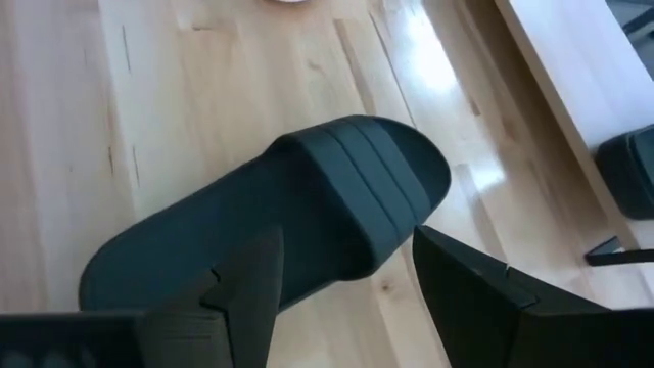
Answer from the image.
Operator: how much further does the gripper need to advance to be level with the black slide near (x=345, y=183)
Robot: The black slide near (x=345, y=183) is 0.070 meters ahead.
